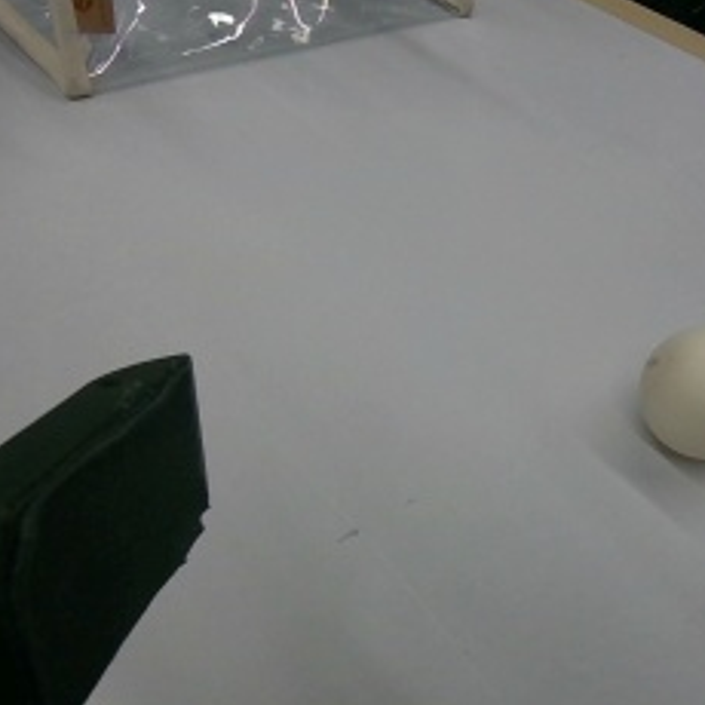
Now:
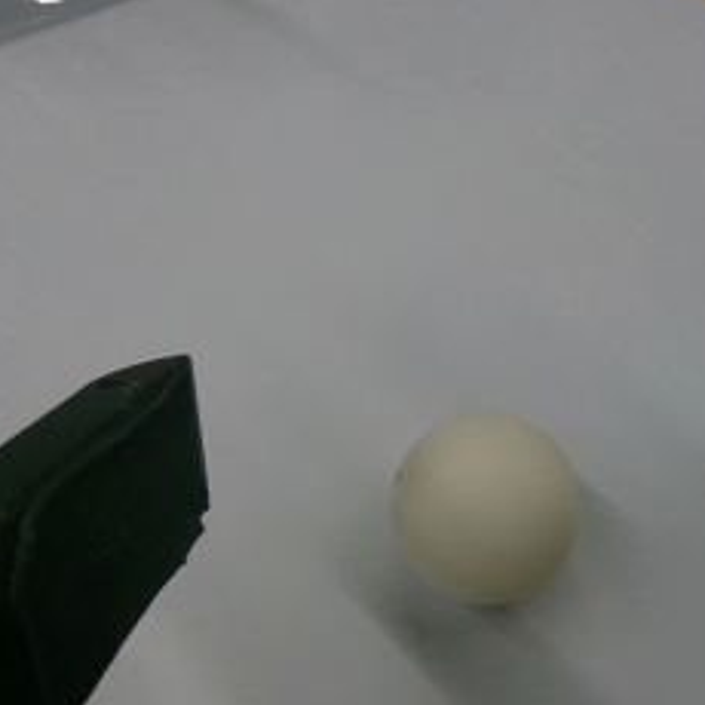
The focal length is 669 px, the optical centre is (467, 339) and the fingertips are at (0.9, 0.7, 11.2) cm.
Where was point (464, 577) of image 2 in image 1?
[692, 432]
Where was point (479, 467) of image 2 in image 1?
out of view
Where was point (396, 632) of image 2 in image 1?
[626, 474]
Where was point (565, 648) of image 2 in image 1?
out of view
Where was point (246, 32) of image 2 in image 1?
[437, 78]
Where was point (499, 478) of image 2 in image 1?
out of view
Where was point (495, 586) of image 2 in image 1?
out of view
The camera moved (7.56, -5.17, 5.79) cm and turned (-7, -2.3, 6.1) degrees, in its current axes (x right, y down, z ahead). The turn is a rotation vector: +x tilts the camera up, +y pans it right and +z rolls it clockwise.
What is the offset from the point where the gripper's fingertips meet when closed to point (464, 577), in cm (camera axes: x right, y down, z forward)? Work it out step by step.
In image 1: (692, 432)
Lens distortion: small
Corrected for the turn = (692, 432) rotated by (7, 2.3, -6.1) degrees = (725, 325)
Parallax in x = 725 - 464 = 261 px
Pixels from centre = 725 - 467 = 258 px
Depth = (focal length * move right - pixels from centre * move ahead) / parallax = (669 * 7.56 - 258 * 5.79) / 261 = (5057.64 - 1493.82) / 261 = 3563.82 / 261 = 13.7 cm
Right of the camera = (x - centre x) * depth / focal length = (464 - 467) * 13.7 / 669 = -0.1 cm
Down from the camera = (y - centre y) * depth / focal length = (577 - 339) * 13.7 / 669 = 4.9 cm
Offset = (right, down, depth) - fingertips = (-0.1, 4.9, 13.7) - (0.9, 0.7, 11.2) = (-1.0, 4.2, 2.5) cm
Between the fingers? no
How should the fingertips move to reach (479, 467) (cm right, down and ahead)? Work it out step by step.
In image 1: out of view, so can't triangulate
Estimated depth ≈ 12.8 cm
Right of the camera = (x - centre x) * depth / focal length = (479 - 467) * 12.8 / 669 = 0.2 cm
Down from the camera = (y - centre y) * depth / focal length = (467 - 339) * 12.8 / 669 = 2.4 cm
Offset = (right, down, depth) - fingertips = (0.2, 2.4, 12.8) - (0.9, 0.7, 11.2) = (-0.7, 1.7, 1.6) cm
Between the fingers? no
